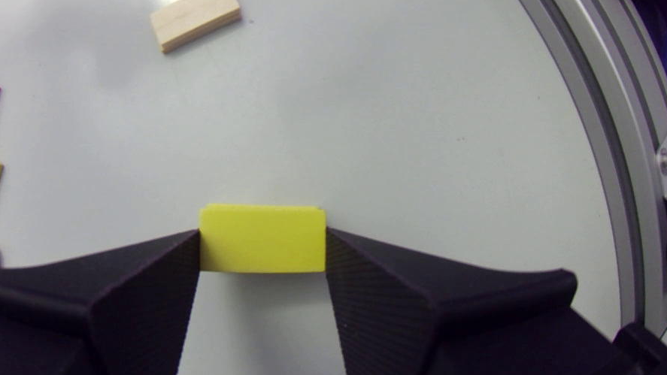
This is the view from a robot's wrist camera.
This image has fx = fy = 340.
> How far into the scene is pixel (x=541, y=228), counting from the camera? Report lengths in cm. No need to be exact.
Its depth is about 15 cm.
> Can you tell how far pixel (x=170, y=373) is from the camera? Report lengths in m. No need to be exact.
That's 0.09 m.
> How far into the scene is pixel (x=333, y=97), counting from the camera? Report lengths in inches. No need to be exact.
Its depth is about 5 in.
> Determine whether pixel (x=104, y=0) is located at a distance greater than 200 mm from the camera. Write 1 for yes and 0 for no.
0
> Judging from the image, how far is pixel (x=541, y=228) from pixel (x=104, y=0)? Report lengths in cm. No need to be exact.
I'd say 25 cm.
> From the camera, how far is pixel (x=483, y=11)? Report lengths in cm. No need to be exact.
15 cm from the camera.
